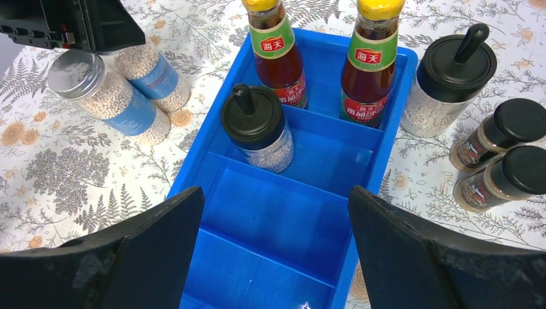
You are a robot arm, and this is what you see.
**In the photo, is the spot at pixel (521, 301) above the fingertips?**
No.

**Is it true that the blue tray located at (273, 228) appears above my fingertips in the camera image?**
No.

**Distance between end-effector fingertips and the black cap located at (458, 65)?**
8.8 inches.

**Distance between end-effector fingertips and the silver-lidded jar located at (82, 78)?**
10.1 inches.

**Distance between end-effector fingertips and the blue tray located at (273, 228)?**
7.9 inches.

